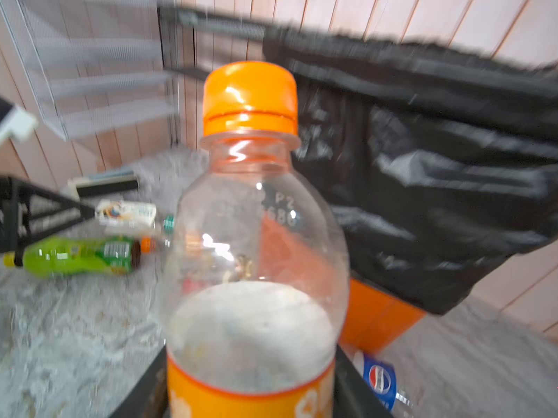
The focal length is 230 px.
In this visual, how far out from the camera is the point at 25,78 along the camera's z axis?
0.449 m

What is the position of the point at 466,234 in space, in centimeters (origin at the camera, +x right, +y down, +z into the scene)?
(14.9, 1.9, 21.0)

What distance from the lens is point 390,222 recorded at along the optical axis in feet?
0.770

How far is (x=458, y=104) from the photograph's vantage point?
0.559ft

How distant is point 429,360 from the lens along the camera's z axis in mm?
429

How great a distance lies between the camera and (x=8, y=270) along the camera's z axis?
361 mm

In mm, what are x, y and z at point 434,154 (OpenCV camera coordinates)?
(119, -41, 200)

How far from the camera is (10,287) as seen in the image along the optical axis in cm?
34.1

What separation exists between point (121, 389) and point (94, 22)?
67.4cm

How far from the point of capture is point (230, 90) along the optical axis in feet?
0.215

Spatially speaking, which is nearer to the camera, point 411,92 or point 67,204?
point 411,92

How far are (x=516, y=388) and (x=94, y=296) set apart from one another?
707mm

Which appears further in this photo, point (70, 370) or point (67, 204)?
point (70, 370)

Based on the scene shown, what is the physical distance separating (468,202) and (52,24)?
28.73 inches

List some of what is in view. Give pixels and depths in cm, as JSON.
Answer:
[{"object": "bin", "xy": [439, 180], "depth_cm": 20.1}]

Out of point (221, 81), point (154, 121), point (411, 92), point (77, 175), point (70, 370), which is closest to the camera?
point (221, 81)

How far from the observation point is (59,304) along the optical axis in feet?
1.125

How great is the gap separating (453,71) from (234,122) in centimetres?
17.0
